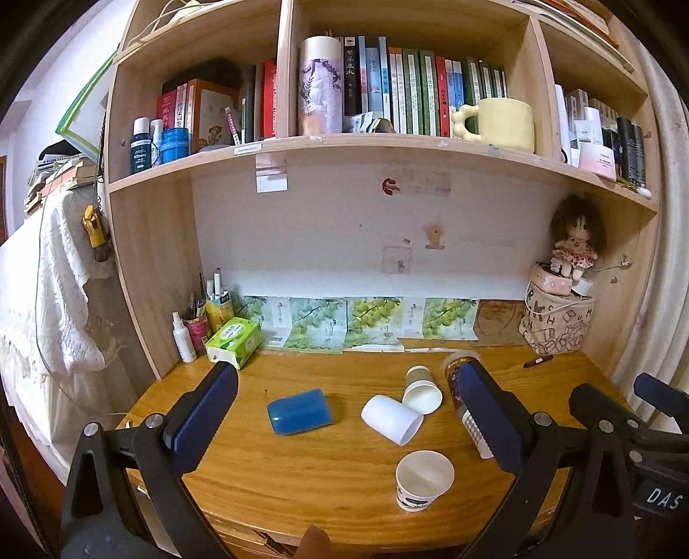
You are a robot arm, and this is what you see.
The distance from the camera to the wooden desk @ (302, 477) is 31.8 cm.
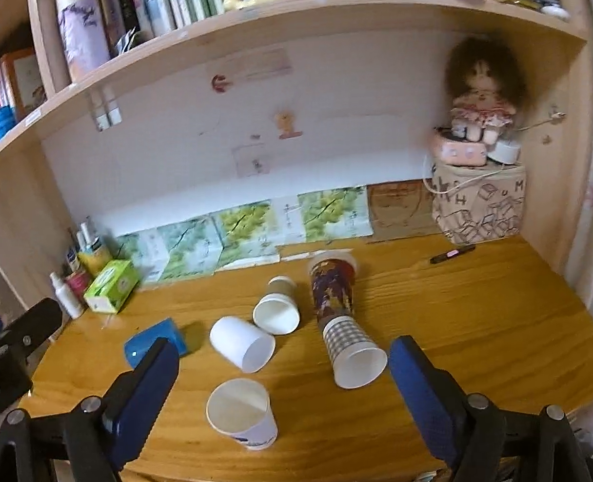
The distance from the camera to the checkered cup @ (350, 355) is 33.4 cm.
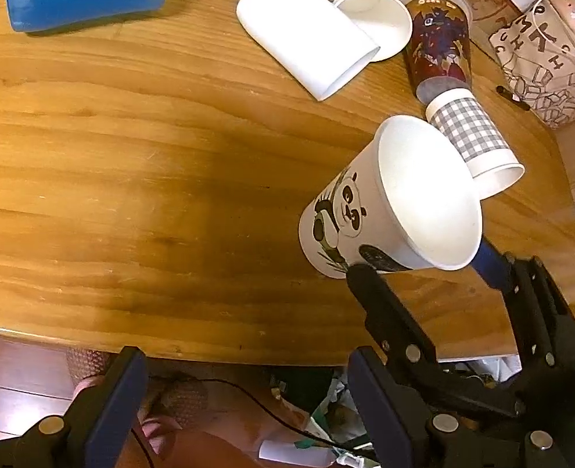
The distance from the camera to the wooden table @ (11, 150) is 14.4 cm.
